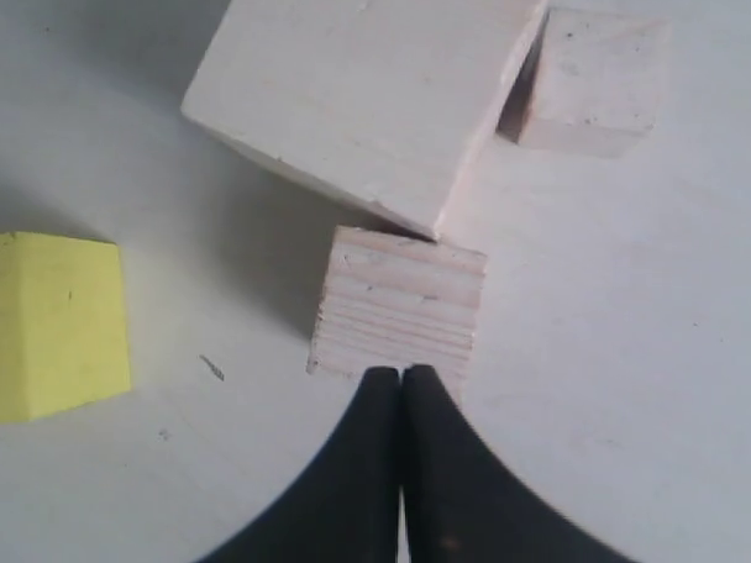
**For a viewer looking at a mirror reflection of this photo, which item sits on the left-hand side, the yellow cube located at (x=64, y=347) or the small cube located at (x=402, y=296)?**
The small cube

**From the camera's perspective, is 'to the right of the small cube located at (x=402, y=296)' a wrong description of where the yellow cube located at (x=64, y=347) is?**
Yes

